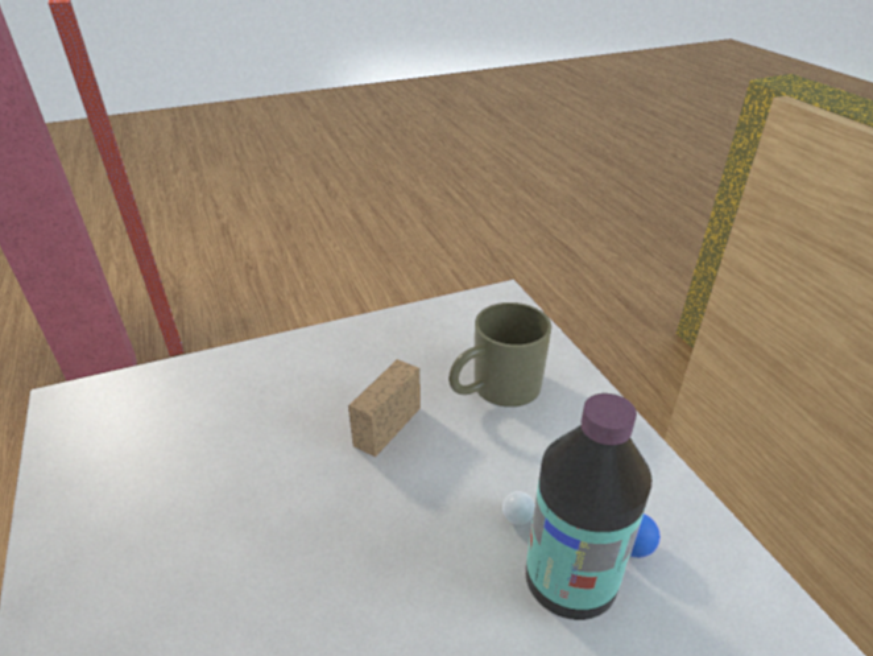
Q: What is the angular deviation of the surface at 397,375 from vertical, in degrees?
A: 90
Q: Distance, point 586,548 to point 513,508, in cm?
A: 10.7
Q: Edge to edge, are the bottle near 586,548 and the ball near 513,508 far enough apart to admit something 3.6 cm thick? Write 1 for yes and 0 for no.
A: 0
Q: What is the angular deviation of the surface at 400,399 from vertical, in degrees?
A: 1
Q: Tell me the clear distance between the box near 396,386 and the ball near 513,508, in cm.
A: 12.4
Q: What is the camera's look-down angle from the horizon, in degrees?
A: 36
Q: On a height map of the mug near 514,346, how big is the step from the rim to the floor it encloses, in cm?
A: 6.8
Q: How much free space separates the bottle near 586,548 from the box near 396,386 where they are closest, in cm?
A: 16.1
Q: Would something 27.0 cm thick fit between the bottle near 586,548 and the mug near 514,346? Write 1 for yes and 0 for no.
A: 0
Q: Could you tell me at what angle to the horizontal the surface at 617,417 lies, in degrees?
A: 0
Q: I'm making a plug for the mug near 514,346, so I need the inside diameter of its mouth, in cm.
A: 6.6
